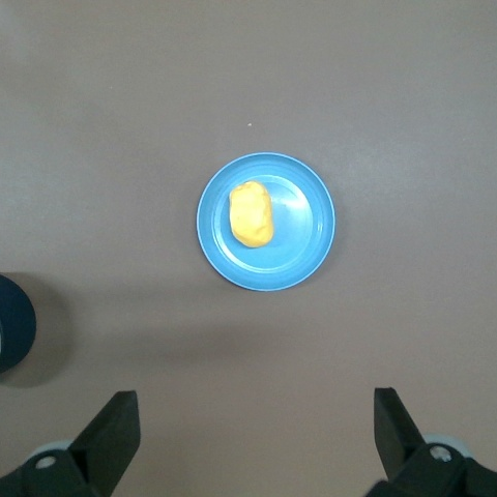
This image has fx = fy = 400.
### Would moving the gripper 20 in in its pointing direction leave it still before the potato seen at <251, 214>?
No.

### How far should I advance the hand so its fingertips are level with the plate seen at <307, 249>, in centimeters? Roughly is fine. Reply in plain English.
The fingertips would draw even with the plate seen at <307, 249> after a forward move of 42 cm.

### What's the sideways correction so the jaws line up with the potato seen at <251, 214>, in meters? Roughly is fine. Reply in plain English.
The left-right offset of the potato seen at <251, 214> with respect to the end effector is 0.03 m to the left.

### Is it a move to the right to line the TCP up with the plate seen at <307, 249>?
Yes.

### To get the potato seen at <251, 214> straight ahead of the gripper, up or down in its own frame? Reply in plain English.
In the tool frame, the vertical direction toward the potato seen at <251, 214> is up.

